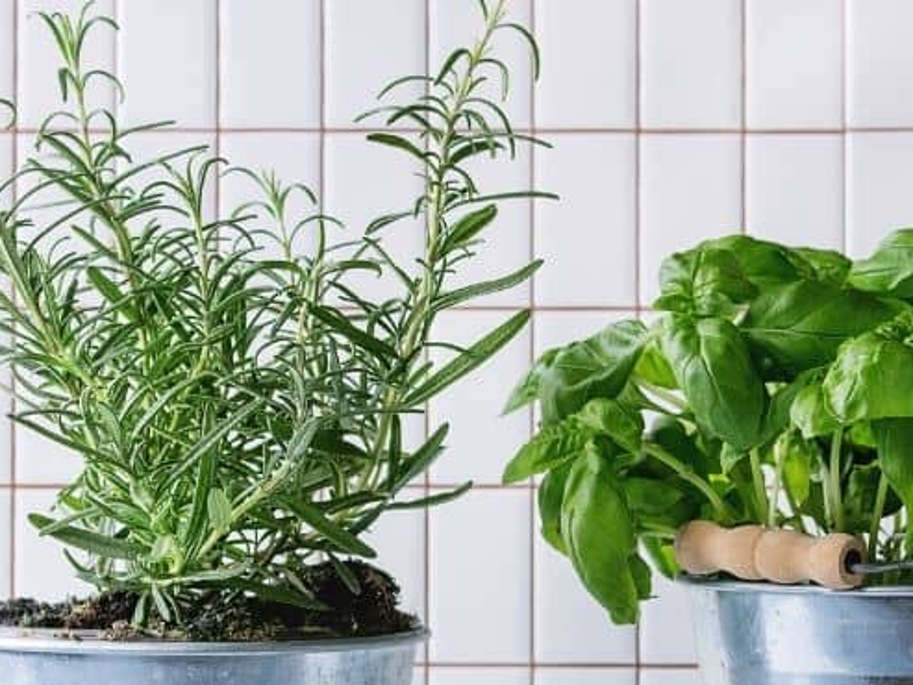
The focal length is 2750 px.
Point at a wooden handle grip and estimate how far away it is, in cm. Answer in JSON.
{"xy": [771, 554], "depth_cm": 82.5}
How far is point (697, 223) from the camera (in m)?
1.027
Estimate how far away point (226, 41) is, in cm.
103.1
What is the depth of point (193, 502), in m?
0.839
